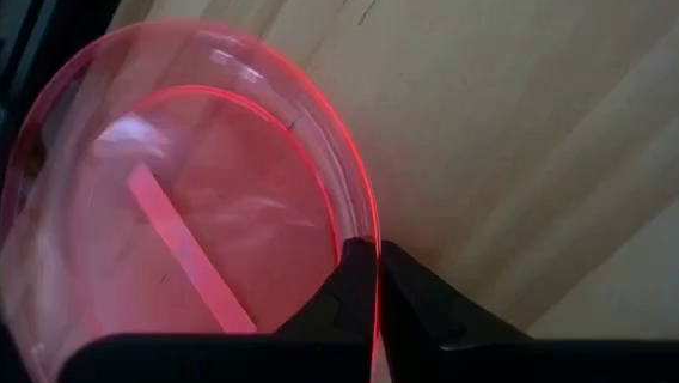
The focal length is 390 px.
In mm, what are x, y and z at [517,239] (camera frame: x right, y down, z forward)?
(40, 11, 86)

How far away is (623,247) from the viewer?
0.08 m

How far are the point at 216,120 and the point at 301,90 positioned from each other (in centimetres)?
3.4

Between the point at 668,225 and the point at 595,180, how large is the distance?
1.5cm

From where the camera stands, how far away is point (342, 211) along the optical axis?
108 mm

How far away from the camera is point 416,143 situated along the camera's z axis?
9.4cm

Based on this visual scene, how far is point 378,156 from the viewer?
9.8 centimetres

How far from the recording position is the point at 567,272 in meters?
0.08

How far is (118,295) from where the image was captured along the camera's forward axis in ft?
0.49

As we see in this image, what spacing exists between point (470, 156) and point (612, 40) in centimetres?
3.6

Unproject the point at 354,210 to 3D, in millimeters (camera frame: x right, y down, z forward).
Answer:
(4, 5, 106)

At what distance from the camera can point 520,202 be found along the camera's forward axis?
8.5 cm

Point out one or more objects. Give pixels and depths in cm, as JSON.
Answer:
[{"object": "red plate", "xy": [188, 217], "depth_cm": 13.2}]

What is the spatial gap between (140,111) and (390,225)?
0.330ft

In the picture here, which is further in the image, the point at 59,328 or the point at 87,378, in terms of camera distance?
the point at 59,328

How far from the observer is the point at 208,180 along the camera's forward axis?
12.8cm

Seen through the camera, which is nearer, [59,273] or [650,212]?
[650,212]

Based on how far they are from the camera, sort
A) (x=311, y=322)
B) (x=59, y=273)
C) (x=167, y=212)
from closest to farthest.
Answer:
(x=311, y=322), (x=167, y=212), (x=59, y=273)
